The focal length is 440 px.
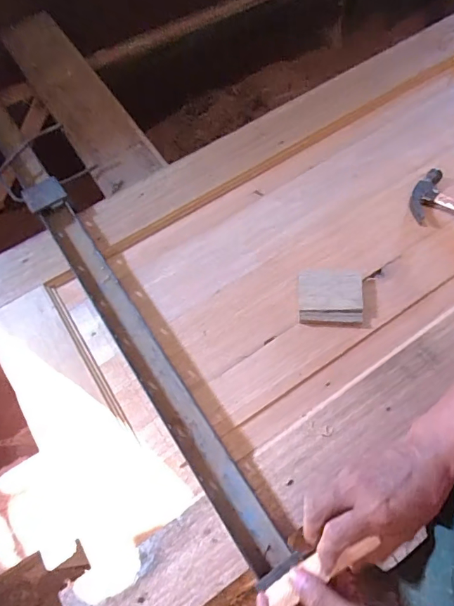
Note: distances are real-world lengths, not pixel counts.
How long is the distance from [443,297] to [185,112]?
4.562ft

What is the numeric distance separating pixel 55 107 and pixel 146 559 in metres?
0.93

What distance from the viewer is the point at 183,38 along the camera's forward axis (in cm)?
132.8

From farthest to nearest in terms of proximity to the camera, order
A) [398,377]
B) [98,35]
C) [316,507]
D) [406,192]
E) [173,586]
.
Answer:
[98,35], [406,192], [398,377], [173,586], [316,507]

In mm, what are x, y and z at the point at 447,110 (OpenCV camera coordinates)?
(437, -382, 858)

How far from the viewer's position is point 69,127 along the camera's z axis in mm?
979

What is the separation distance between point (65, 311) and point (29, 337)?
0.07 metres

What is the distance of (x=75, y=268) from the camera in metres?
0.73

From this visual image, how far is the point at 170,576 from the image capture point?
531 millimetres

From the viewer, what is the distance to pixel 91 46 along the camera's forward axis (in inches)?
53.79

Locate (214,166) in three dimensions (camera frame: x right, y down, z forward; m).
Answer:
(-0.023, -0.262, 0.848)

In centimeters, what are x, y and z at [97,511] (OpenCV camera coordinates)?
(-17.1, 27.5, 59.1)

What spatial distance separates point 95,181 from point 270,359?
0.54 metres

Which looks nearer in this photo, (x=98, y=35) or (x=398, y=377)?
(x=398, y=377)

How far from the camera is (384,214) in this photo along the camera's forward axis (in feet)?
2.50

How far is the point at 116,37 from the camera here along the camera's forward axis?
1.29m

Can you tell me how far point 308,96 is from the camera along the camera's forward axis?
88.8cm

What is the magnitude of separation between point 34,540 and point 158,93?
1.44m

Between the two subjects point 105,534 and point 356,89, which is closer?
point 105,534

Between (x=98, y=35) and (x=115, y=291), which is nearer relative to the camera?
(x=115, y=291)

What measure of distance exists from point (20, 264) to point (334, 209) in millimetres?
551

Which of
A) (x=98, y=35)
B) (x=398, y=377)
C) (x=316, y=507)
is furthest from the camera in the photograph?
(x=98, y=35)

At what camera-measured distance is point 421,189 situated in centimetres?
73.3
